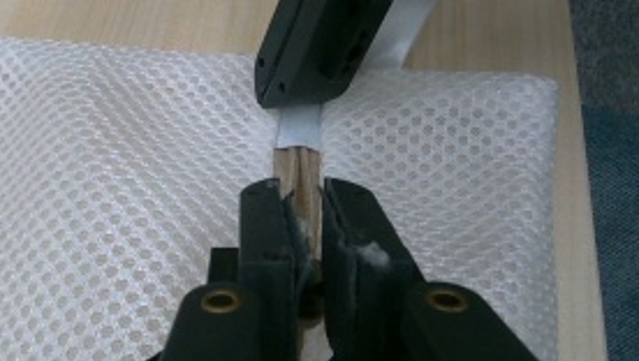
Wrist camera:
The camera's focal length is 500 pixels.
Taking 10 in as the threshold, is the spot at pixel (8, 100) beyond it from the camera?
No

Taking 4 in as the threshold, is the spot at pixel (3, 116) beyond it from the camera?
Yes

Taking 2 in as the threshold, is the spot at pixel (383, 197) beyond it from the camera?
Yes

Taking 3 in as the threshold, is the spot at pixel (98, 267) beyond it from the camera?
Yes

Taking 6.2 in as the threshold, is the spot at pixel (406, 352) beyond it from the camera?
No

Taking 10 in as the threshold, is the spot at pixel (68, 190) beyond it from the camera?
No

